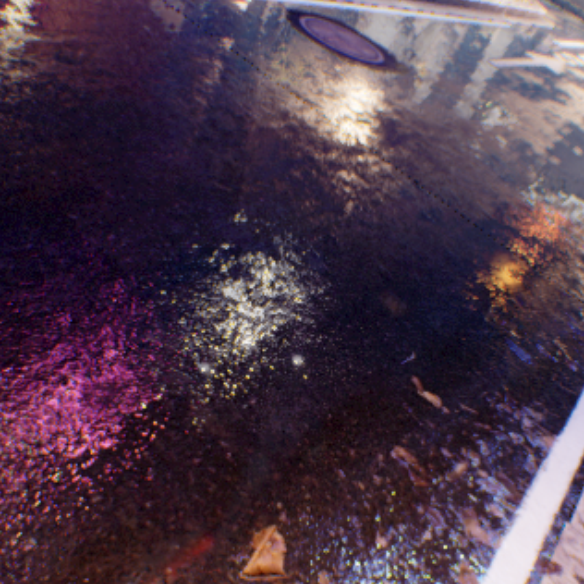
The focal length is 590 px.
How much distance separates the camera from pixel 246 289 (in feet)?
9.39

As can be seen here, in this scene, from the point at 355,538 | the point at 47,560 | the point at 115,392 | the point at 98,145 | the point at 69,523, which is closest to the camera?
the point at 47,560

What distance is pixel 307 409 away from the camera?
2387 millimetres

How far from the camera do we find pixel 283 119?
4662 mm

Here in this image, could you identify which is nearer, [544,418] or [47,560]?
[47,560]

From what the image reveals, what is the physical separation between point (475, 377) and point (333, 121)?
2812 millimetres

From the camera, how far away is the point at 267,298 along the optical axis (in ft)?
9.40

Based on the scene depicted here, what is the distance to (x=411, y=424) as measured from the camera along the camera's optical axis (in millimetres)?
2542

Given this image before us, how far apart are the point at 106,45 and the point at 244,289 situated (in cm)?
257

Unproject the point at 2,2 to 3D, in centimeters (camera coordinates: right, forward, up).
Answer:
(-194, 433, 192)

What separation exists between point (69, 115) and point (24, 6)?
1469 millimetres

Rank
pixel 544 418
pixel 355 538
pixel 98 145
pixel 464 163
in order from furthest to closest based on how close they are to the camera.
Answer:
pixel 464 163
pixel 98 145
pixel 544 418
pixel 355 538

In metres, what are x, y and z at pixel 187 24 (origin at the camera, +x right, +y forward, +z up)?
(-0.89, 5.45, 2.27)

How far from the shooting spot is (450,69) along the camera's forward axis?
27.0ft

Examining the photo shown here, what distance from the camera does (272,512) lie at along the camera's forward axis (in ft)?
6.39

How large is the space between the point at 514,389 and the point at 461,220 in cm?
177

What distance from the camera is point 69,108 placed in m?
3.57

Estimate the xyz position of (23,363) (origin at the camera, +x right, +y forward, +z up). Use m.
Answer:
(-0.93, 2.07, -0.26)

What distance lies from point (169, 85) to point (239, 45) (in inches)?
59.8

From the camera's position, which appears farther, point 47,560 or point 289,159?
point 289,159

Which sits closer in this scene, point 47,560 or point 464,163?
point 47,560

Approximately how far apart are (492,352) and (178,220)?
1.84 m

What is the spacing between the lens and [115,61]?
4291mm
